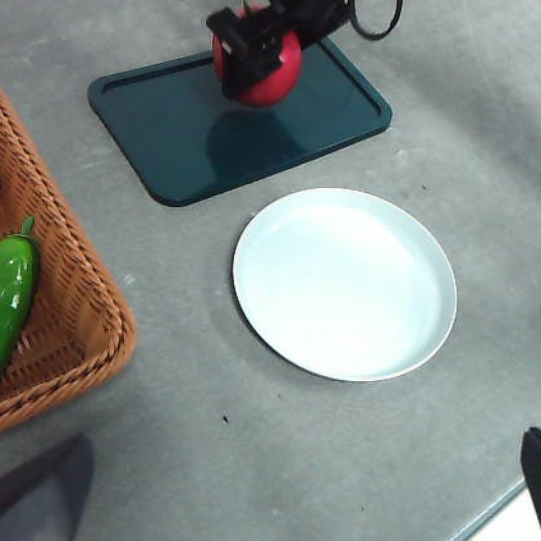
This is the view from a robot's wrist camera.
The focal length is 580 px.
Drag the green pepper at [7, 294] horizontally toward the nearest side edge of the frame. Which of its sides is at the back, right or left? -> right
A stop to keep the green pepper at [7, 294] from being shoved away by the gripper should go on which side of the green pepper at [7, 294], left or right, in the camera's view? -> left
